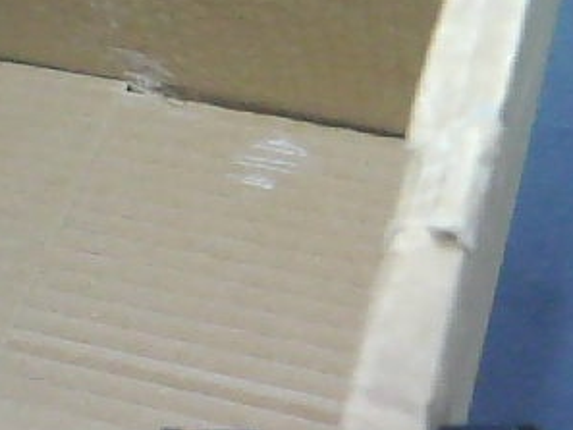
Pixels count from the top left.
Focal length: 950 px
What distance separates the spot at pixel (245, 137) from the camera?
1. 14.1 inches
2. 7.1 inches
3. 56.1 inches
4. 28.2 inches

1

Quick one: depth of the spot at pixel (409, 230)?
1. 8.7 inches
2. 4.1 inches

2

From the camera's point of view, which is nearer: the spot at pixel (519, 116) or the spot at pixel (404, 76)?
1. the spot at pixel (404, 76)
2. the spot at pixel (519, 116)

2

